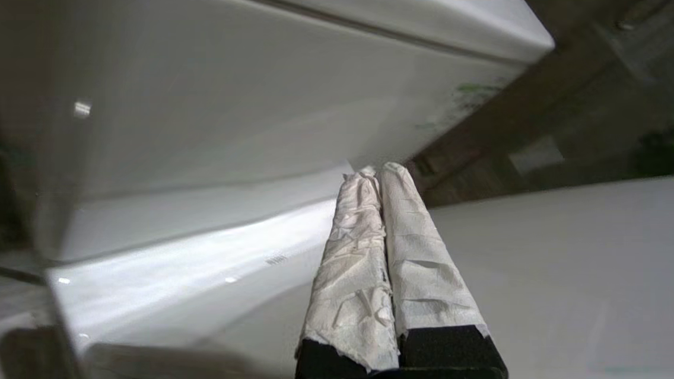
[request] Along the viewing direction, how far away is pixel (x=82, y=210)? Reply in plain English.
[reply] The depth of pixel (x=82, y=210) is 24.3 cm.
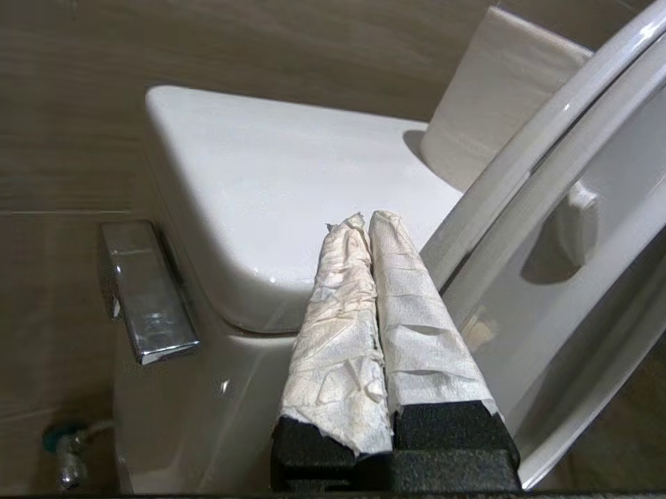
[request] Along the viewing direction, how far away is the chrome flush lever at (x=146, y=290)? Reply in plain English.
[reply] The depth of the chrome flush lever at (x=146, y=290) is 19.6 cm.
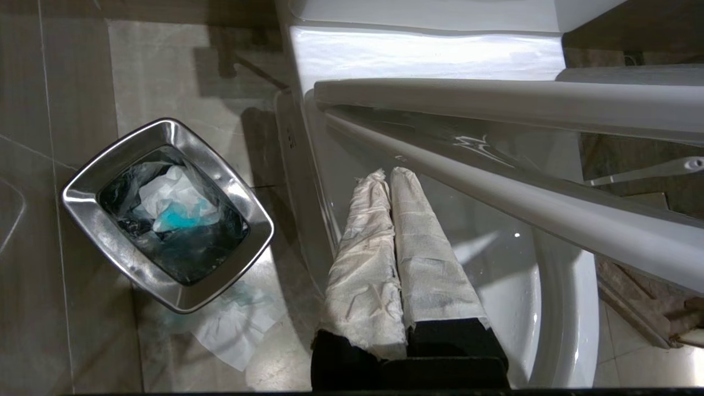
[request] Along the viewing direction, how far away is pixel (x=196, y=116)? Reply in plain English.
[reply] The depth of pixel (x=196, y=116) is 75.2 cm.
